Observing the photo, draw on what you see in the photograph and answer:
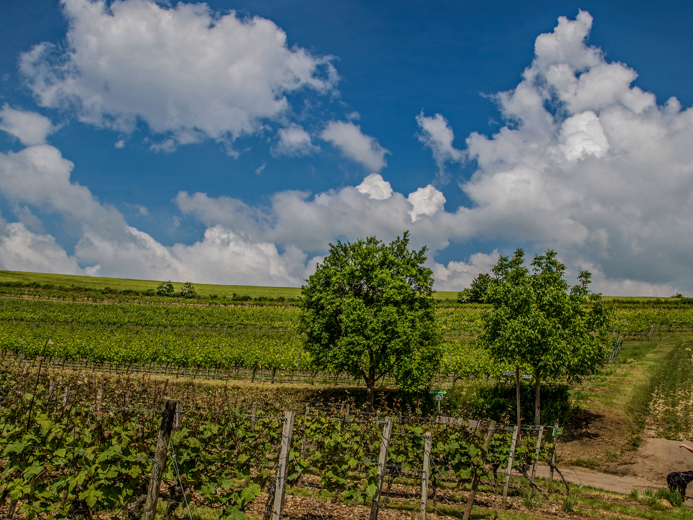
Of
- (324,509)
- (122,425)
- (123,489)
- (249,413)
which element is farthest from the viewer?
(249,413)

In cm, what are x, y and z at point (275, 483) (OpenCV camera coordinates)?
(-98, 316, 687)

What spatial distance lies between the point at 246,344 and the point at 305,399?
10736mm

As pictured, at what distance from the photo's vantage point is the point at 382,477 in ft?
22.8

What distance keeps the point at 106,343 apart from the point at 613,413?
3325 centimetres

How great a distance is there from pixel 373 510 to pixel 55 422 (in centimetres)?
420

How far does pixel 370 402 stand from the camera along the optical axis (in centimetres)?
2329

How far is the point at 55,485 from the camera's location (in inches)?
188

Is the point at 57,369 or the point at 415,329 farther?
the point at 57,369

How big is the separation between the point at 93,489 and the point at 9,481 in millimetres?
1526

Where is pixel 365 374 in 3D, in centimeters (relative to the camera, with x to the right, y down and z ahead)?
(101, 577, 2418)

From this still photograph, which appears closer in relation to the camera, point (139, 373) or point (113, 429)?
point (113, 429)

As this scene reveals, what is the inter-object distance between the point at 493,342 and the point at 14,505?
54.1 feet

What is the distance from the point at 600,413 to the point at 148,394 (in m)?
21.9

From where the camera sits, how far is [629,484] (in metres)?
14.4

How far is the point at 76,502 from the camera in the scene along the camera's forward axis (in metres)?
4.94

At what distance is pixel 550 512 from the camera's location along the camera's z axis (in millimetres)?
10402

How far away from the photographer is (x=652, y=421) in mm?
20801

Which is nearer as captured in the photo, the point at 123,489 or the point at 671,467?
the point at 123,489

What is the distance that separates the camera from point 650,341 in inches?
1712

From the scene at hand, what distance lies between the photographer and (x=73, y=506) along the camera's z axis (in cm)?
492

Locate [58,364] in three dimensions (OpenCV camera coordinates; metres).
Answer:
(-20.56, 7.64, 36.92)

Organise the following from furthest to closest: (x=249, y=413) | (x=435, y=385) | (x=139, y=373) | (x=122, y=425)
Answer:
(x=139, y=373) > (x=435, y=385) > (x=249, y=413) > (x=122, y=425)
